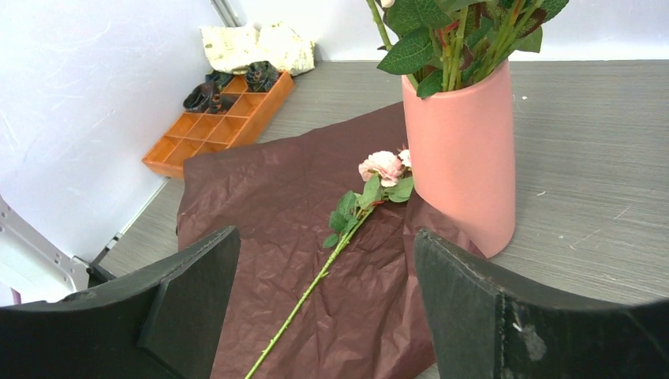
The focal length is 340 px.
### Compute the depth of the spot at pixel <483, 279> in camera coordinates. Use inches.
3.5 in.

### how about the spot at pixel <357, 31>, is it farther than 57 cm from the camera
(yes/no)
Yes.

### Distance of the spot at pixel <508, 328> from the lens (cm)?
7.1 cm.

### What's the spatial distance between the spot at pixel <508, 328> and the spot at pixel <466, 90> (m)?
0.235 m.

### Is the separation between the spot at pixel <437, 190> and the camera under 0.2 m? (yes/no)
No.

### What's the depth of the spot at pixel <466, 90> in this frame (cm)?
26.7 cm.

